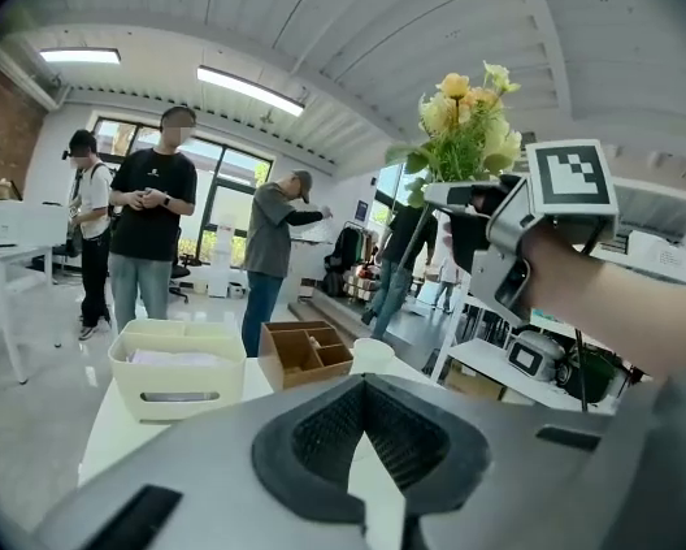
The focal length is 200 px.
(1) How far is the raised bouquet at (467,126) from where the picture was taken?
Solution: About 0.178 m from the camera.
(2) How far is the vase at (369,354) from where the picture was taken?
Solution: About 0.255 m from the camera.
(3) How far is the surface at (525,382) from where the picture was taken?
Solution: About 0.745 m from the camera.
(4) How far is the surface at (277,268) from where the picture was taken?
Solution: About 1.281 m from the camera.
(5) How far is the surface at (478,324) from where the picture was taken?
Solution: About 1.430 m from the camera.
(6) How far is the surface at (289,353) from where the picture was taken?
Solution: About 0.474 m from the camera.
